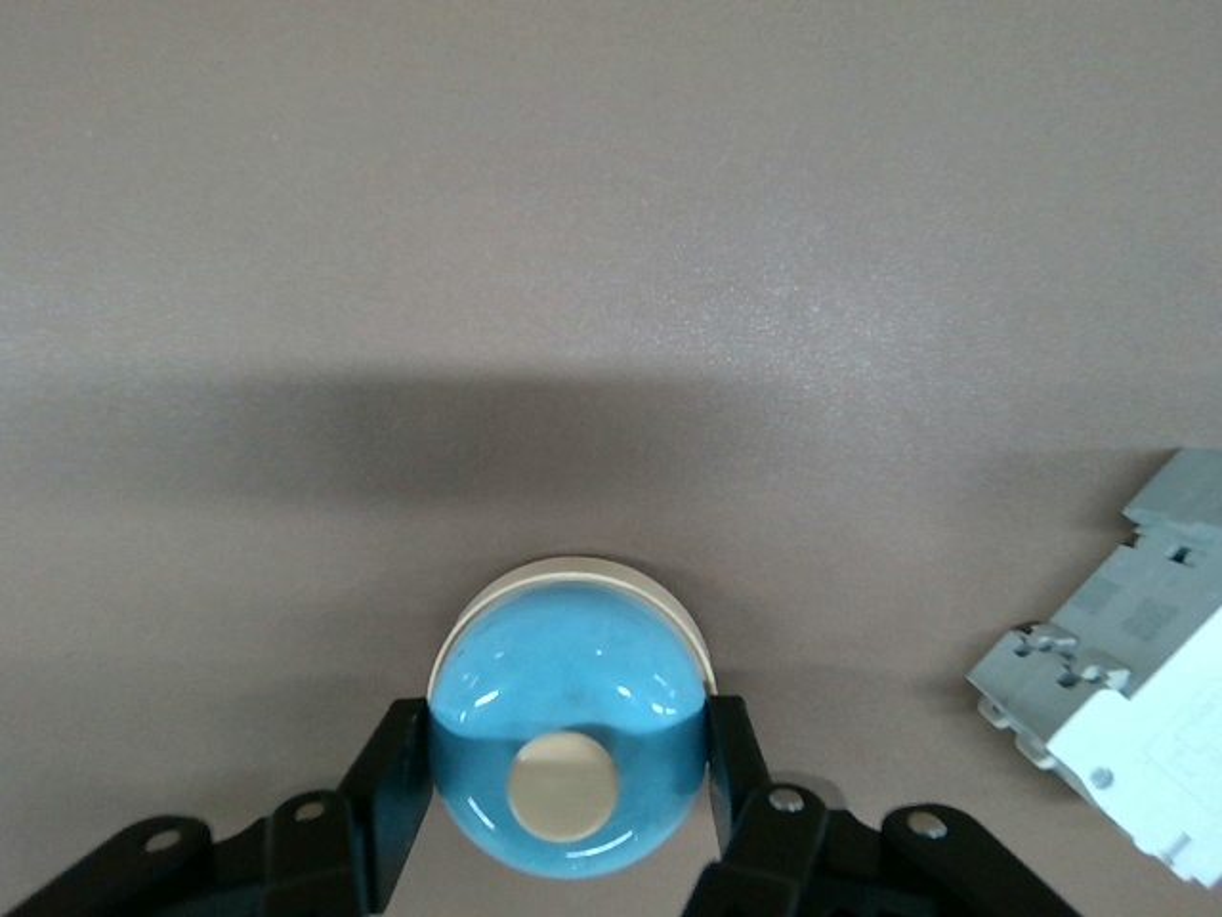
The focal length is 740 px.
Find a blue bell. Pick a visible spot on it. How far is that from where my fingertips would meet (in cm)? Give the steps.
Where the fingertips would meet: pixel (567, 730), depth ≈ 16.4 cm
Blue bell: pixel (568, 755), depth ≈ 12.8 cm
Ahead = object depth − fingertip depth = 12.8 − 16.4 = -3.6 cm
Right of the fingertips ≈ 0.3 cm
Down from the fingertips ≈ -0.9 cm
Total distance = √(ahead² + right² + down²) = √((-3.6)² + 0.3² + (-0.9)²) = 3.7 cm
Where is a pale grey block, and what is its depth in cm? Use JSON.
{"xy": [1131, 669], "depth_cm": 13.7}
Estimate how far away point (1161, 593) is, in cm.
14.4
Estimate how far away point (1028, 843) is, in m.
0.171
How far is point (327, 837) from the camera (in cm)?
10.5
